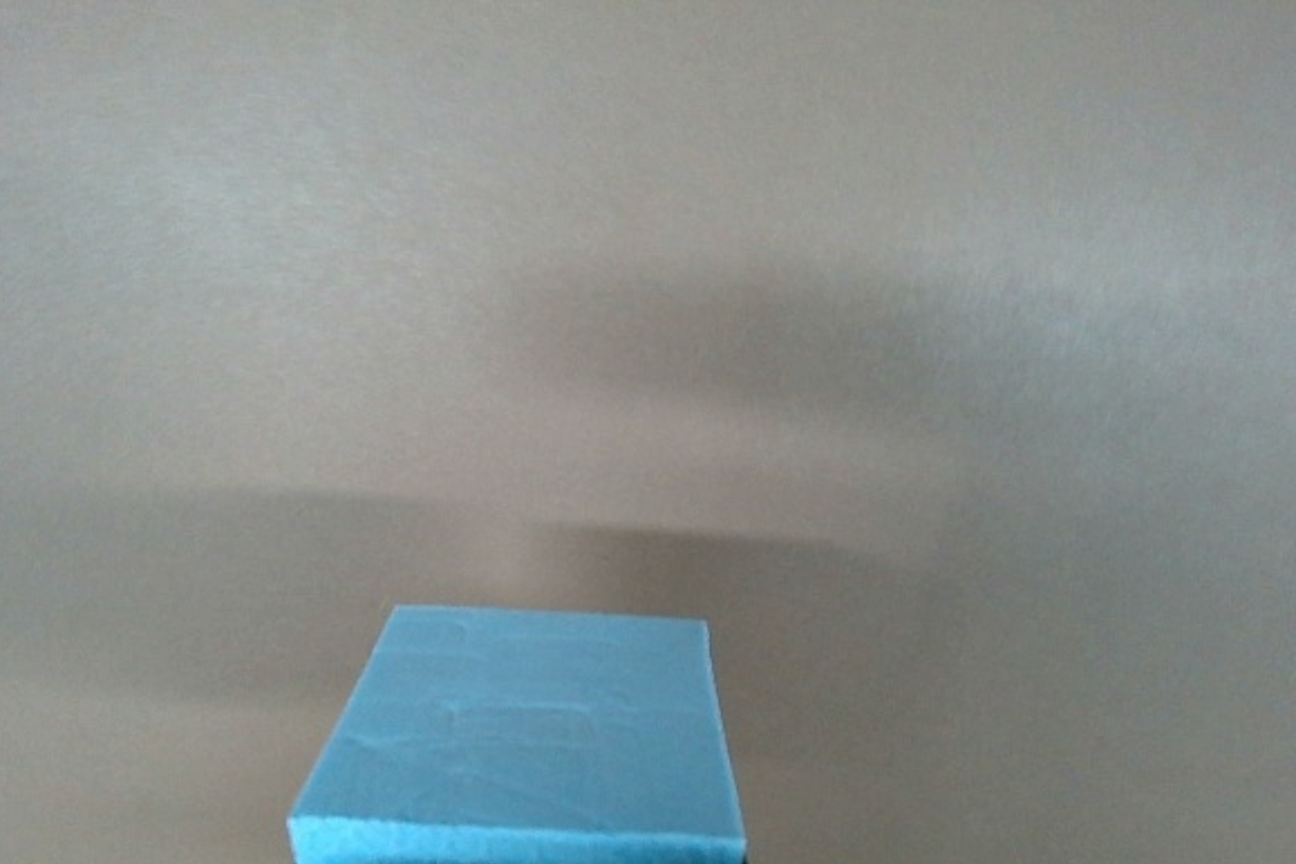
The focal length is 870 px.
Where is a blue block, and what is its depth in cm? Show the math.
Position in the image: (518, 829)
Edge pixels: (292, 840), (744, 840)
Size in the image = 744 - 292 = 452 px
Real size: about 5.9 cm
Depth = focal length * real size / size in the image = 870 * 5.9 / 452 = 11.4 cm
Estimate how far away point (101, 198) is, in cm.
22.9
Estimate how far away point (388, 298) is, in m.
0.24
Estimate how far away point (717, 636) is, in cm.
26.6
